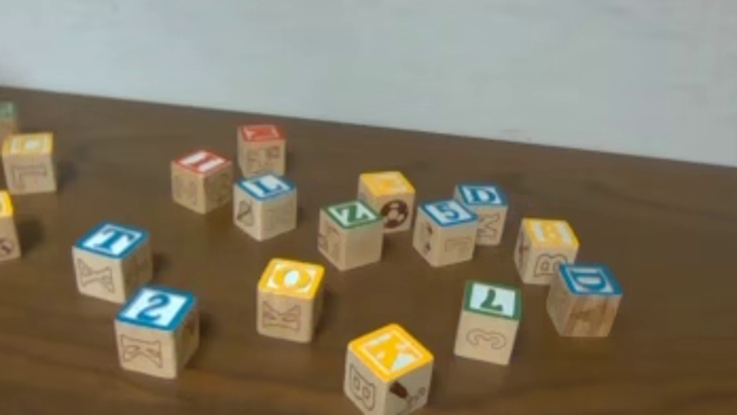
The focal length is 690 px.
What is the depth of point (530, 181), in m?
0.555
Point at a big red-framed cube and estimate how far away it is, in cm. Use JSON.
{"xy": [200, 172], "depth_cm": 44.7}
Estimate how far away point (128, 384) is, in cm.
32.5
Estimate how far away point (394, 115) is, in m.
0.614
